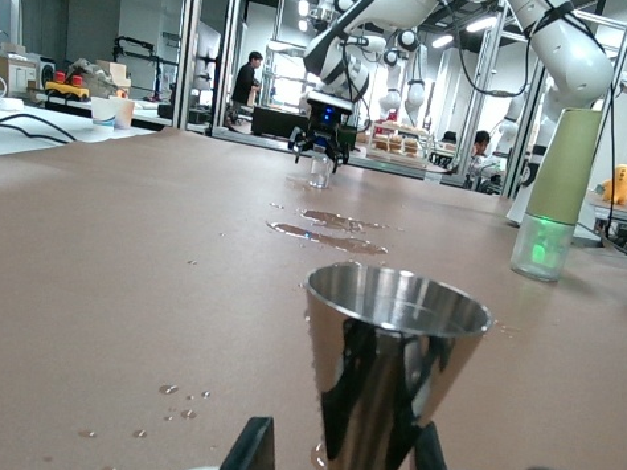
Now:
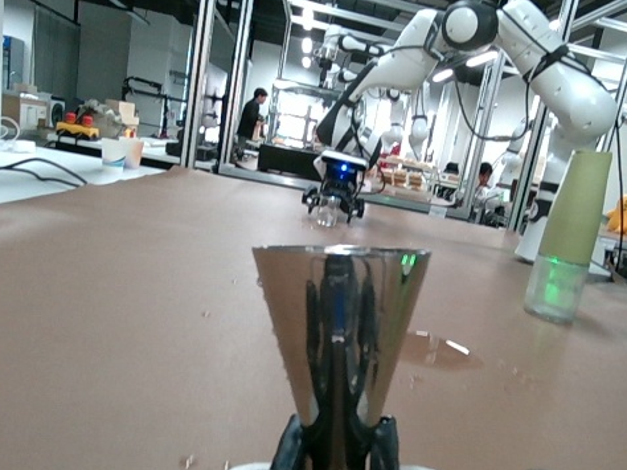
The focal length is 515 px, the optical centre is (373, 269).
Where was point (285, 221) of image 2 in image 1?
[276, 182]
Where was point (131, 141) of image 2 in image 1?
[122, 100]
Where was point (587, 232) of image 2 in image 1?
[575, 192]
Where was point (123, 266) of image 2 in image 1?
[111, 217]
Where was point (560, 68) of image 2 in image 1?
[561, 25]
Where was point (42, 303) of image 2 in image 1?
[29, 248]
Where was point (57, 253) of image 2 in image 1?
[45, 204]
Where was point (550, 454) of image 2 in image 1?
[523, 394]
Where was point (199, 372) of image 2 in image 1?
[182, 313]
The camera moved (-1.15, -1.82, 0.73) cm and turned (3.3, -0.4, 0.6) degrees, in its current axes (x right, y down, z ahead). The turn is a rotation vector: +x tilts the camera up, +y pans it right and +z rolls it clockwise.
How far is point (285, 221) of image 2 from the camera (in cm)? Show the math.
Match in image 1: (276, 182)
Lens distortion: small
With the camera's turn undone = (276, 182) rotated by (-3.3, 0.4, -0.6) degrees = (280, 213)
Shift in y = 213 - 221 = -8 px, too small to triangulate
Depth ≈ 107.6 cm
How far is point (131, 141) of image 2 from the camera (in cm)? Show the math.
Match in image 1: (122, 100)
Lens distortion: small
With the camera's turn undone = (122, 100) rotated by (-3.3, 0.4, -0.6) degrees = (129, 135)
Shift in y = 135 - 141 = -6 px, too small to triangulate
Depth ≈ 154.8 cm
